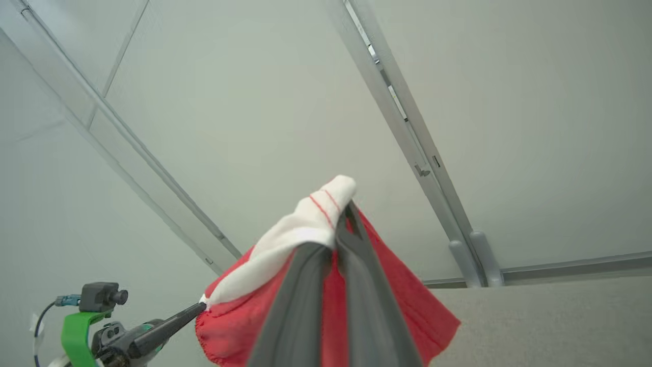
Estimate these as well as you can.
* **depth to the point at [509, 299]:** 13 inches
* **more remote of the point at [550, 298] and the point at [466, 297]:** the point at [466, 297]
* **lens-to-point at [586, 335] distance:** 10 inches
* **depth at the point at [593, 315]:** 10 inches
